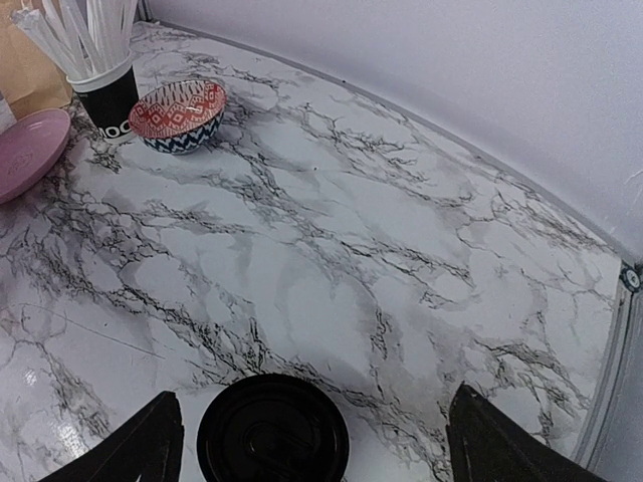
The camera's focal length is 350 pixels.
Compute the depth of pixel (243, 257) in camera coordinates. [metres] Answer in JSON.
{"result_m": 0.307}
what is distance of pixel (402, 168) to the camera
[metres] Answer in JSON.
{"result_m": 0.381}
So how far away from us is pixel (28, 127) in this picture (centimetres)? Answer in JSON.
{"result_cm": 41.8}
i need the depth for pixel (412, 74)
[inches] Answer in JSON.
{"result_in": 17.0}
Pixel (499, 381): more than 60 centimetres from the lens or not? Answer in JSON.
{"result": false}
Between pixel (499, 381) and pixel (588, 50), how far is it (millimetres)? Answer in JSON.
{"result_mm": 348}
